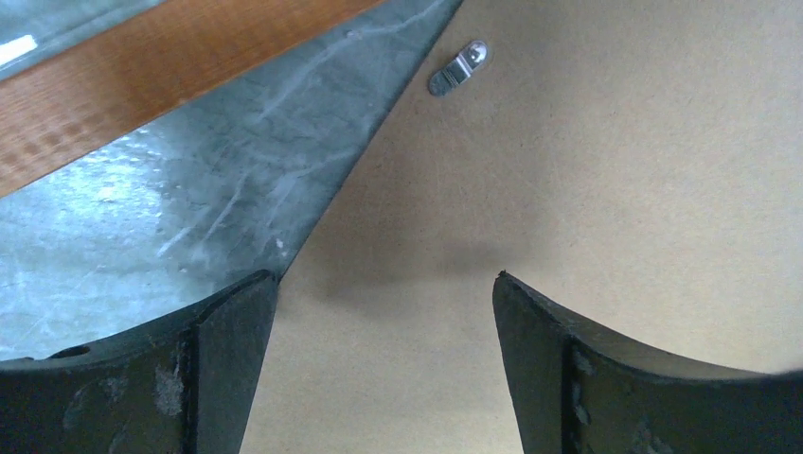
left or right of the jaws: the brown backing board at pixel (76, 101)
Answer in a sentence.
To grasp the brown backing board at pixel (76, 101), the jaws have to slide left.
